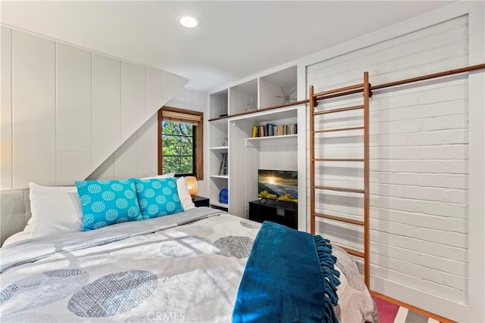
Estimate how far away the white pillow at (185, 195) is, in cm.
234.2
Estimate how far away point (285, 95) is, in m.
3.36
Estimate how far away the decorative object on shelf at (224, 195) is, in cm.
380.1
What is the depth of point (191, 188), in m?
3.12
